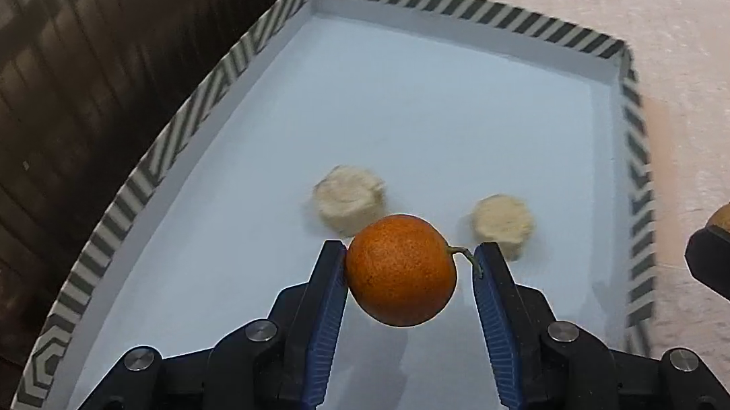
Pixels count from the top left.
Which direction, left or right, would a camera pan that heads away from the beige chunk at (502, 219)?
left
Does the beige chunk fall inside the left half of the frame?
no
